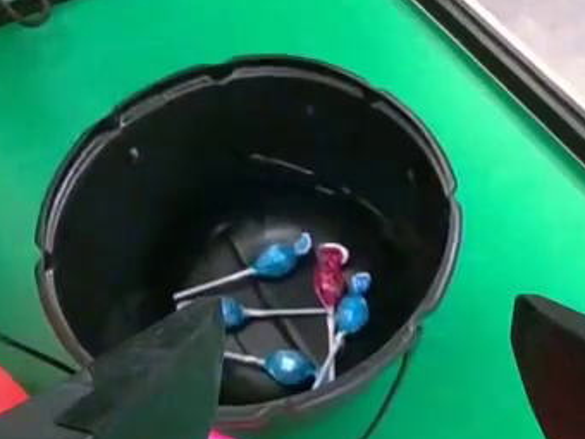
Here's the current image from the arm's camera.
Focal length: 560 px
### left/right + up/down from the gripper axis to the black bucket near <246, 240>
6.3 centimeters to the left; 8.5 centimeters down

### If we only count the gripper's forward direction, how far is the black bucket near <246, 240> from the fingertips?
around 24.9 centimeters

